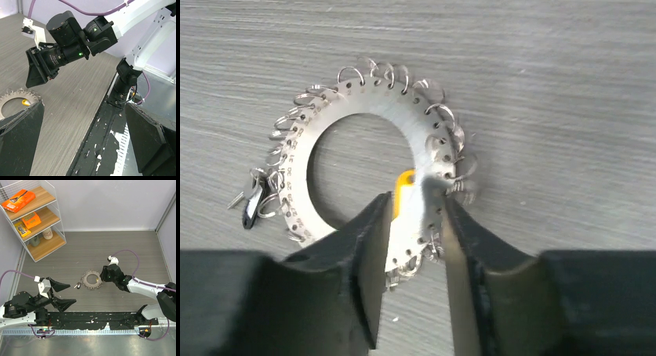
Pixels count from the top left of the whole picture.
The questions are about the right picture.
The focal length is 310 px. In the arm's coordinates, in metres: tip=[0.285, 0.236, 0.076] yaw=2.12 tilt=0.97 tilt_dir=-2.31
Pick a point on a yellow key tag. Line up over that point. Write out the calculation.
Yellow key tag: at (403, 185)
Going straight down, the gripper lands at: (449, 198)
Gap right in the image ≈ -0.032 m
Gap up in the image ≈ 0.008 m
Image right, in the arm's axes = (cos(yaw), sin(yaw)) = (cos(2.12), sin(2.12)) = (-0.522, 0.853)
Image up, in the arm's axes = (-sin(yaw), cos(yaw)) = (-0.853, -0.522)
Move = gap right * image right + gap up * image up = -0.032 * (-0.522, 0.853) + 0.008 * (-0.853, -0.522) = (0.010, -0.031) m
Goal = tip + move = (0.285, 0.236) + (0.010, -0.031) = (0.295, 0.205) m
Length of the move = sqrt(0.010^2 + (-0.031)^2) = 0.033 m
Lined up already (within 0.02 m)? 0.033 >= 0.02, so no
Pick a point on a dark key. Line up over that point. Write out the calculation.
Dark key: at (251, 209)
Going straight down, the gripper lands at: (449, 198)
Gap right in the image ≈ -0.169 m
Gap up in the image ≈ -0.015 m
Image right, in the arm's axes = (cos(yaw), sin(yaw)) = (cos(2.12), sin(2.12)) = (-0.522, 0.853)
Image up, in the arm's axes = (-sin(yaw), cos(yaw)) = (-0.853, -0.522)
Move = gap right * image right + gap up * image up = -0.169 * (-0.522, 0.853) + (-0.015) * (-0.853, -0.522) = (0.101, -0.136) m
Goal = tip + move = (0.285, 0.236) + (0.101, -0.136) = (0.386, 0.100) m
Length of the move = sqrt(0.101^2 + (-0.136)^2) = 0.169 m
Lined up already (within 0.02 m)? 0.169 >= 0.02, so no
